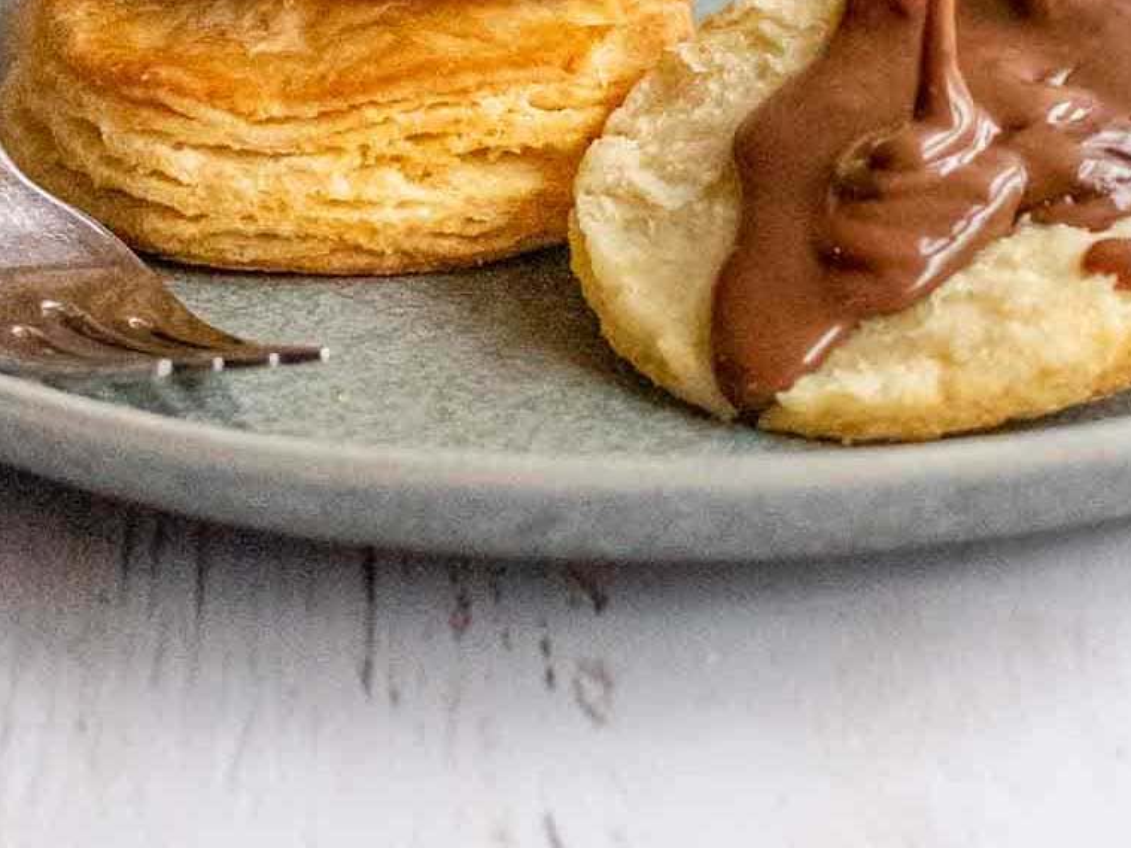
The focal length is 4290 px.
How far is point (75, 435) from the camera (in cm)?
37.4
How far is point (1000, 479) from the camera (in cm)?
36.9
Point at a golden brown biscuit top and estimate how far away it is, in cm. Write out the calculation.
Pixel: (316, 33)
Opposite edges: (32, 27), (681, 6)
Apparent size = √((681 - 32)² + (27 - 6)²) = 649 px
Physical size ≈ 6.6 cm
Depth = focal length · physical size / apparent size = 4290 · 6.6 / 649 = 43.6 cm
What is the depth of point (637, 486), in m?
0.366
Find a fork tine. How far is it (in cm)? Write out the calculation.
Pixel: (222, 340)
Opposite edges: (131, 315), (325, 359)
Apparent size = √((325 - 131)² + (359 - 315)²) = 199 px
Physical size ≈ 1.8 cm
Depth = focal length · physical size / apparent size = 4290 · 1.8 / 199 = 38.8 cm
